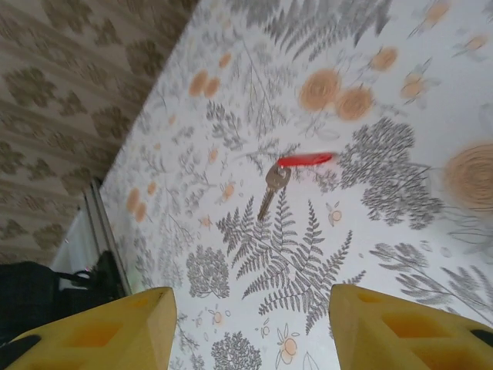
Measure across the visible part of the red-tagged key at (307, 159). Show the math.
Physical span ~ 4.7 cm
Opposite edges: (276, 162), (332, 157)
Apparent span = sqrt((332 - 276)**2 + (162 - 157)**2) = 56 px
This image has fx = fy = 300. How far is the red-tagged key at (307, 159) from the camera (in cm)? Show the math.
Depth = focal length * physical span / apparent span = 300 * 4.7 / 56 = 25.2 cm
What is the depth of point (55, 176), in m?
0.585
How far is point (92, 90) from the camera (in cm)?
54.7
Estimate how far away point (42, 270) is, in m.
0.337
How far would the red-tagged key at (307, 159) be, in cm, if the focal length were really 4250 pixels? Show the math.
Depth = focal length * physical span / apparent span = 4250 * 4.7 / 56 = 356.7 cm
